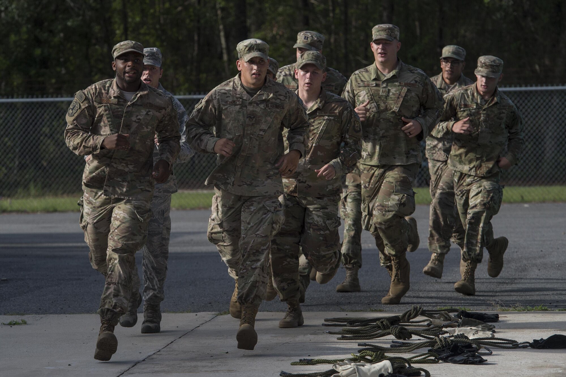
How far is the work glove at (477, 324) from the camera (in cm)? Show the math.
Edges: (459, 322), (494, 327)
Real span ~ 27.1 cm
Span in the image = sqrt((494 - 459)**2 + (327 - 322)**2) = 35 px
Focal length ~ 1520 px
Distance from the camera = focal length * real span / span in the image = 1520 * 27.1 / 35 = 1176.9 cm
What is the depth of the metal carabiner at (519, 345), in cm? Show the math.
Edges: (511, 344), (530, 344)
Real span ~ 13.0 cm
Span in the image = 530 - 511 = 19 px
Distance from the camera = focal length * real span / span in the image = 1520 * 13.0 / 19 = 1040.0 cm
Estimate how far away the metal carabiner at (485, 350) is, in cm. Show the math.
Edges: (477, 350), (492, 353)
Real span ~ 10.0 cm
Span in the image = sqrt((492 - 477)**2 + (353 - 350)**2) = 15 px
Distance from the camera = focal length * real span / span in the image = 1520 * 10.0 / 15 = 1013.3 cm
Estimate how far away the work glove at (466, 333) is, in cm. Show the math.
Edges: (444, 328), (493, 337)
Real span ~ 36.8 cm
Span in the image = sqrt((493 - 444)**2 + (337 - 328)**2) = 50 px
Distance from the camera = focal length * real span / span in the image = 1520 * 36.8 / 50 = 1118.7 cm
